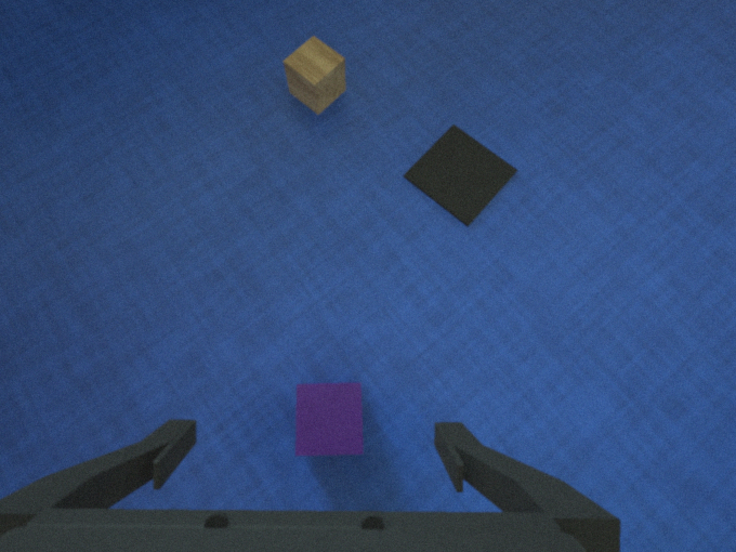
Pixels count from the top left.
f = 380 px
> Where does point (516, 370) lie vertically with respect to the gripper's line of approach, according to the wrist camera in meters? Just the number. Count up as positive.
0.005
> Where does the tile seen at (460, 174) lie vertically with respect to the gripper's line of approach, according to the wrist camera in meters? Just the number. Count up as positive.
0.119
> Where does the cube seen at (315, 75) lie vertically with respect to the gripper's line of approach, according to the wrist camera in meters? Just the number. Positive means up.
0.179
> Where does point (550, 225) lie vertically with respect to the gripper's line of approach, according to the wrist camera in meters? Just the number. Count up as positive.
0.086
> Where does point (325, 470) lie vertically with respect to the gripper's line of approach, according to the wrist camera in meters? Just the number. Count up as positive.
-0.041
